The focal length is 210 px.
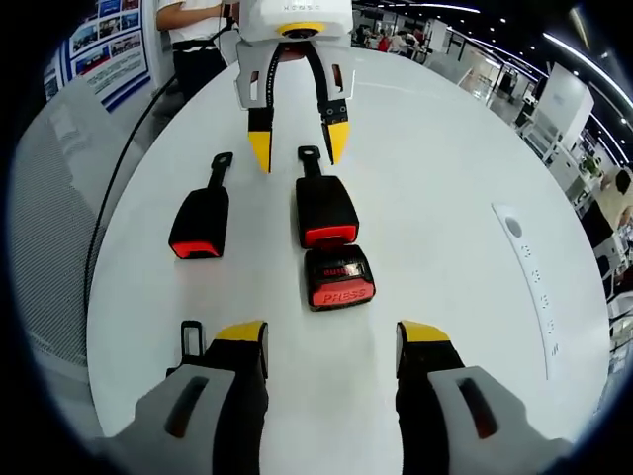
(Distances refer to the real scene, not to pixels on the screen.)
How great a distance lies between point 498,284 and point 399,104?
0.436 meters

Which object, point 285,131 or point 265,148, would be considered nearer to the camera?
point 265,148

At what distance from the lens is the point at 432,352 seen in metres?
0.070

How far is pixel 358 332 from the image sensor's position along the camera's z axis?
15.6 centimetres

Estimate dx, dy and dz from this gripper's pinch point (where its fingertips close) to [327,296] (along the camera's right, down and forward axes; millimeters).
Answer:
(0, -18, 25)

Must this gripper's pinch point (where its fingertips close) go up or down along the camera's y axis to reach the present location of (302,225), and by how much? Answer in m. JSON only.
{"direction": "up", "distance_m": 0.072}

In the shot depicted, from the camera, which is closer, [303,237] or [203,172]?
[303,237]

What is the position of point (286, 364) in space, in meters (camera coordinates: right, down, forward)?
(-0.027, 0.099, 0.139)

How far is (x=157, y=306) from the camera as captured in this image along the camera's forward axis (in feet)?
0.486

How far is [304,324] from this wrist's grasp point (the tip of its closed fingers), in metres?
0.038

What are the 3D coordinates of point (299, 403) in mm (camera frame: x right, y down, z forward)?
(-17, 127, 122)

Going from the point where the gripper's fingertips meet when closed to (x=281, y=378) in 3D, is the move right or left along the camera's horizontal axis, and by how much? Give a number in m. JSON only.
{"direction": "left", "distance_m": 0.035}

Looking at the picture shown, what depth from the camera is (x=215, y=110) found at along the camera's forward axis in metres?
0.356

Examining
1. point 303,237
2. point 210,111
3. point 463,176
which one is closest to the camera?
point 303,237

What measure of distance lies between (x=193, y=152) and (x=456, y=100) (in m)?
0.875

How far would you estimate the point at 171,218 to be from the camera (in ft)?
0.664

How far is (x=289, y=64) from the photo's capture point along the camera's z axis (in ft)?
1.986

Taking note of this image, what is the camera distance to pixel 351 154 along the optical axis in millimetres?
275

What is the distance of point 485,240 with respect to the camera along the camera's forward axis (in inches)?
8.53

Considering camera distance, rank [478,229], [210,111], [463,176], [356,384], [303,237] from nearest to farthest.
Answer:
1. [356,384]
2. [303,237]
3. [478,229]
4. [463,176]
5. [210,111]

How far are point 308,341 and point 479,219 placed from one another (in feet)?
0.886

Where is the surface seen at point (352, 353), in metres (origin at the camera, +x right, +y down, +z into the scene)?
(0.024, 0.093, 0.147)

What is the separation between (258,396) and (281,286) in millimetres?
111

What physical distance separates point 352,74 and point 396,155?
0.534 feet

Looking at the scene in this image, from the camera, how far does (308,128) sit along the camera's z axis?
0.310m

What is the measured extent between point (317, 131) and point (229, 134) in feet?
0.484

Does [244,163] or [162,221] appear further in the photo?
[244,163]
